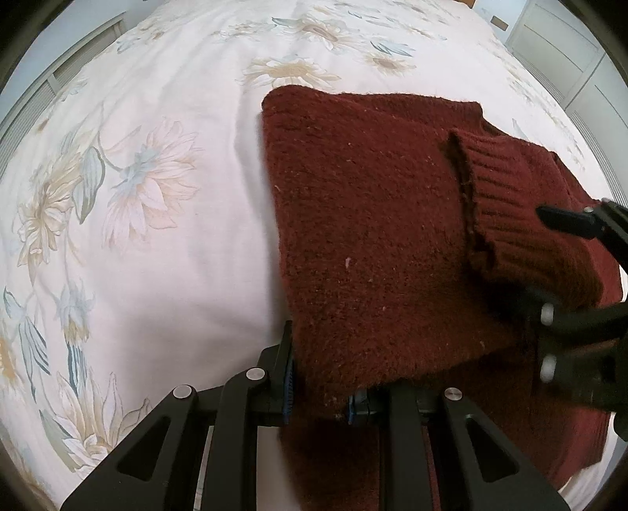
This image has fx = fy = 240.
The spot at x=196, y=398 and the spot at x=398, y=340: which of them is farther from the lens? the spot at x=398, y=340
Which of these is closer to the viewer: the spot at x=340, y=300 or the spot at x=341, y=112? the spot at x=340, y=300
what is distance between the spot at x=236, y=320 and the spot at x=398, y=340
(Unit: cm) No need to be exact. 7 cm
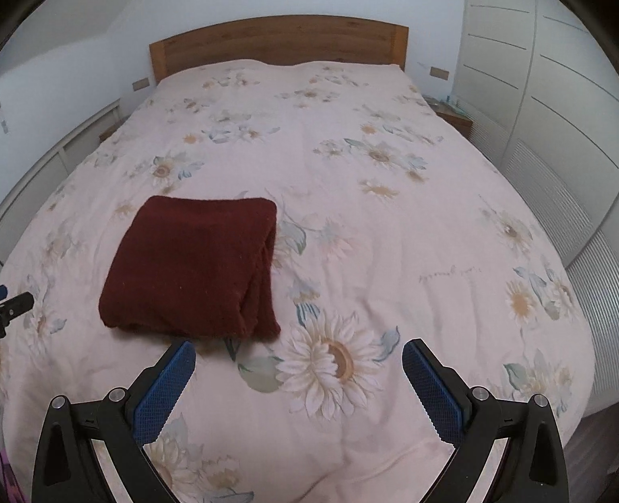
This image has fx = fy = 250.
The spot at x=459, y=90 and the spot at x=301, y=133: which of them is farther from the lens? the spot at x=459, y=90
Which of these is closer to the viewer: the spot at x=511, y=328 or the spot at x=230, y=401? the spot at x=230, y=401
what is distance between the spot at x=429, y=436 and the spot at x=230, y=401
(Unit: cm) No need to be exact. 24 cm
